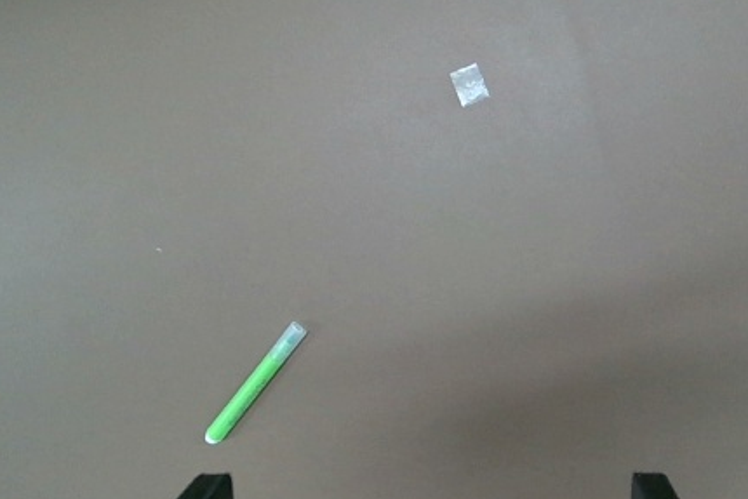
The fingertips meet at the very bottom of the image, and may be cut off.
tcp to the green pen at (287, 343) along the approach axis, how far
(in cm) 40.9 cm
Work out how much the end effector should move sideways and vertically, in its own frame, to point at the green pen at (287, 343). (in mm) 153 mm left, then 68 mm down
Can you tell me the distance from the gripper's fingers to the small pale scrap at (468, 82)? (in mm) 430 mm
